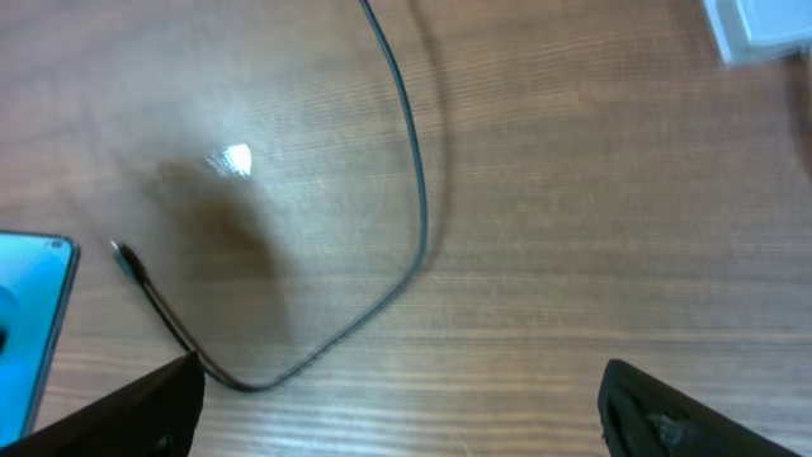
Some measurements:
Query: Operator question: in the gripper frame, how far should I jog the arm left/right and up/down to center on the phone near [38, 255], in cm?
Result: Move the gripper 18.2 centimetres to the left and 2.6 centimetres down.
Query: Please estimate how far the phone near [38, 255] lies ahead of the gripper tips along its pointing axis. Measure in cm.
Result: The phone near [38, 255]: 10.6 centimetres.
